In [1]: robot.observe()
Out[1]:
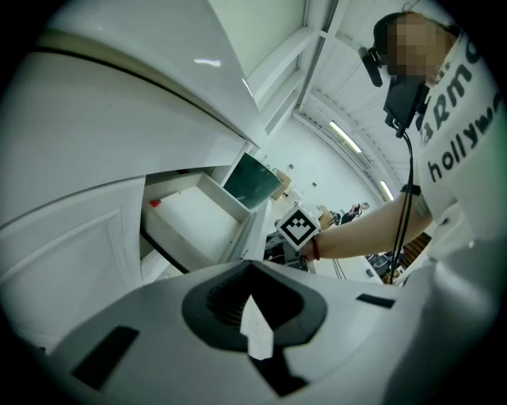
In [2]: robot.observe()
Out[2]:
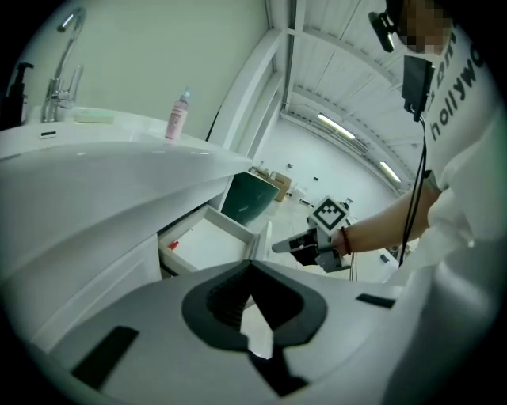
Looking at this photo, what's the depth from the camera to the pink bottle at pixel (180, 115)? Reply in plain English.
Approximately 309mm.
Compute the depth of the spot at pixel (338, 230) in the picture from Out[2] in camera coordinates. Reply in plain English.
It's about 229mm away.
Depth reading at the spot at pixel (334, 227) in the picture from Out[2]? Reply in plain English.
209mm or so.
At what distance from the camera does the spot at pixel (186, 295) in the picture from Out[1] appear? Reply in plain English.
51mm, roughly.
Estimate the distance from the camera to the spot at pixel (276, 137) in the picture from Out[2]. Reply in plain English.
Somewhere near 3539mm.
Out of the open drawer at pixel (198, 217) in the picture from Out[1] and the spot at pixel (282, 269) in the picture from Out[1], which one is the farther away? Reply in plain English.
The open drawer at pixel (198, 217) in the picture from Out[1] is farther.
